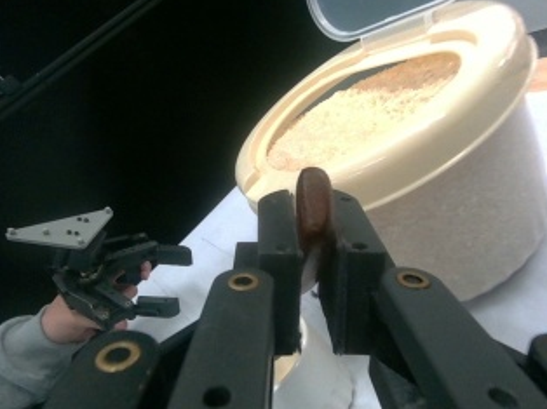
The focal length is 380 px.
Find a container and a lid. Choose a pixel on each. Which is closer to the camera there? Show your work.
Container: pixel (441, 176), depth ≈ 18.9 cm
Lid: pixel (354, 13), depth ≈ 30.1 cm
Depths: 18.9 < 30.1
Answer: container
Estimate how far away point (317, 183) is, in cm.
9.5
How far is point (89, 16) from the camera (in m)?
1.054
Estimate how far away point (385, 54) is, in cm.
28.2
